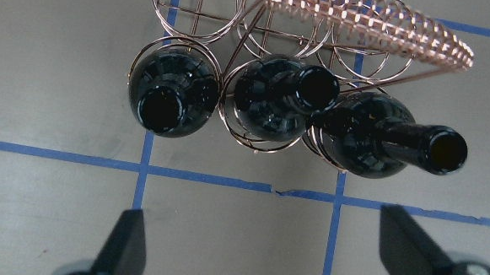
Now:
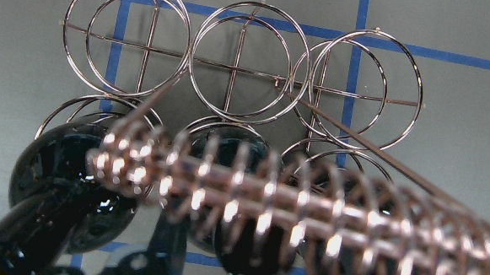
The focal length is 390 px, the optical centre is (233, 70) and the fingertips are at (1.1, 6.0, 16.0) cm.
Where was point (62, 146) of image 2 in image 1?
[161, 62]
